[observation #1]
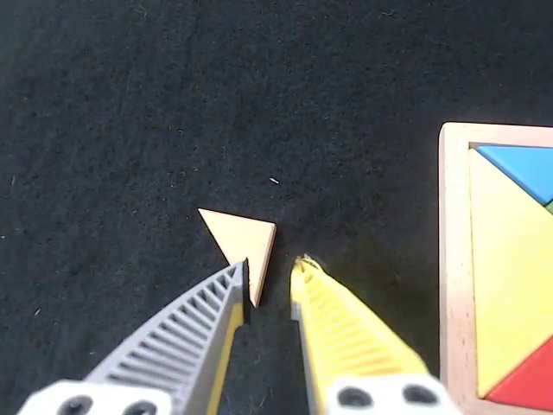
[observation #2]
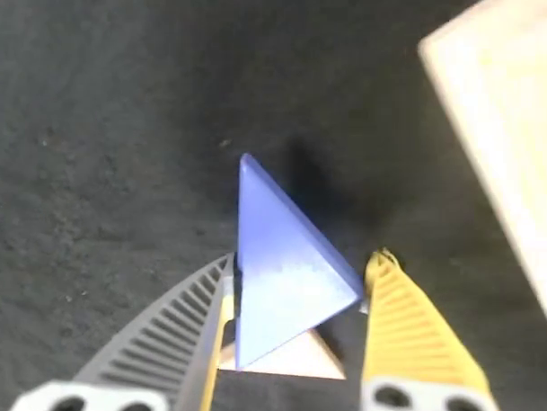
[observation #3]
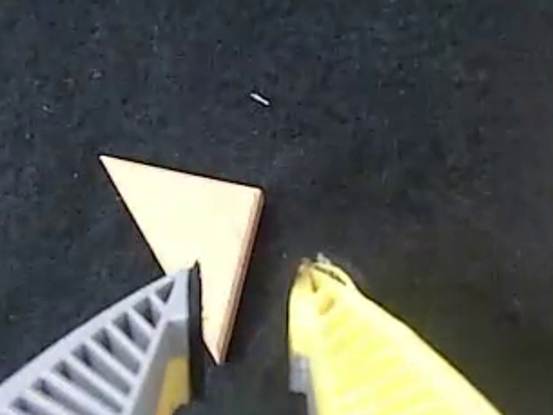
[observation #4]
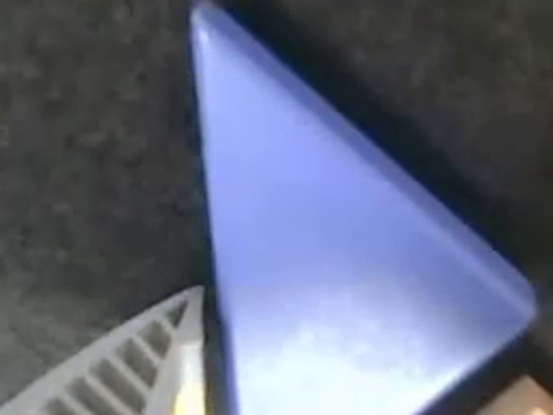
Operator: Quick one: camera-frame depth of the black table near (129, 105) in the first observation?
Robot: 0.206 m
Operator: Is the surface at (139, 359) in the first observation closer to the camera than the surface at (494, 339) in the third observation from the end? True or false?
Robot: True
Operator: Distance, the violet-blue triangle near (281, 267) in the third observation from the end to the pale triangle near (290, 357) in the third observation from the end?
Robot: 0.049 m
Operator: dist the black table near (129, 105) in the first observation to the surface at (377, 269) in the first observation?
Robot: 0.148 m
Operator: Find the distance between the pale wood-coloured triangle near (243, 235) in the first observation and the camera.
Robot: 0.164 m
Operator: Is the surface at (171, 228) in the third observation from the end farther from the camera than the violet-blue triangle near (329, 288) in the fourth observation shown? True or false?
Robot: True
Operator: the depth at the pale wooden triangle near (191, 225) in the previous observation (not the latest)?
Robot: 0.162 m
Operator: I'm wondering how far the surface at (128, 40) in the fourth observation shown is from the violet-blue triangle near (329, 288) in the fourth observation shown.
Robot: 0.033 m
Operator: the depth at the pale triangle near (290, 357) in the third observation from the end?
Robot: 0.141 m
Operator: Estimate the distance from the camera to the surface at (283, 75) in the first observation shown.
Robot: 0.199 m
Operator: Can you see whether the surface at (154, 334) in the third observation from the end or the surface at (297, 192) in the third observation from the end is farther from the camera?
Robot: The surface at (297, 192) in the third observation from the end
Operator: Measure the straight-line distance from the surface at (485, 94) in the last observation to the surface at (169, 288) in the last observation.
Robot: 0.041 m
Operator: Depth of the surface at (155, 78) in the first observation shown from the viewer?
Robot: 0.210 m
